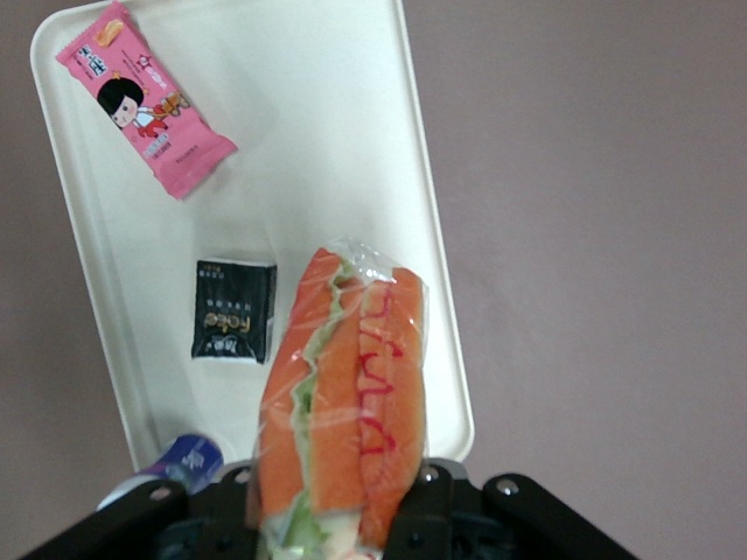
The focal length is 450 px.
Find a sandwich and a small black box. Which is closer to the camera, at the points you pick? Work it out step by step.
Sandwich: at (344, 397), depth ≈ 11.1 cm
Small black box: at (235, 310), depth ≈ 31.4 cm
Depths: 11.1 < 31.4
Closer: sandwich
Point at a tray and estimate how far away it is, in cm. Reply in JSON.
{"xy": [328, 139], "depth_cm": 32.6}
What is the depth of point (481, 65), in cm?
31.7
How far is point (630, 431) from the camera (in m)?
0.344
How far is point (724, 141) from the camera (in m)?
0.316
